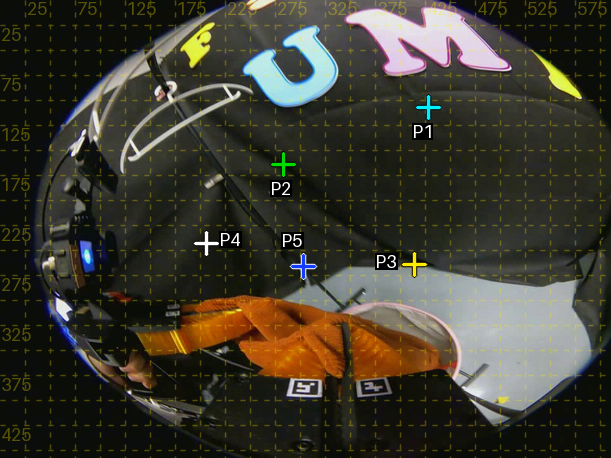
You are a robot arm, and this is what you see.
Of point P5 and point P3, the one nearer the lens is point P3.
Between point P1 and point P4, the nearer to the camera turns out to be point P1.
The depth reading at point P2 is 79.6 cm.
